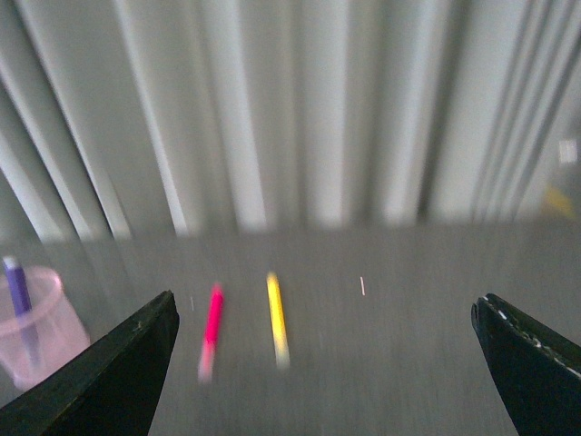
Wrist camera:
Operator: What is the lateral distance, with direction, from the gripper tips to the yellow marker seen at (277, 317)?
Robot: Left: 1.0 inches.
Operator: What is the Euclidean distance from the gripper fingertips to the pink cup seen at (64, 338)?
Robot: 16.4 inches.
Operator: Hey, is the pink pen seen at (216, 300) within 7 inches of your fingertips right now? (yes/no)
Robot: No.
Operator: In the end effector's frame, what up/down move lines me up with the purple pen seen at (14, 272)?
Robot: Down: 6.4 inches.
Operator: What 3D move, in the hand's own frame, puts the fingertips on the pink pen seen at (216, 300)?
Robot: Left: 4.2 inches, down: 10.1 inches, forward: 11.1 inches.
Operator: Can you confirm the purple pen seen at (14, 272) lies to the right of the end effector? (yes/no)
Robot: No.
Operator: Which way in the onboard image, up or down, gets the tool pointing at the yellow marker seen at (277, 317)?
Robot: Down.
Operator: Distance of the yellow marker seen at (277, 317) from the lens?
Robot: 17.4 inches.
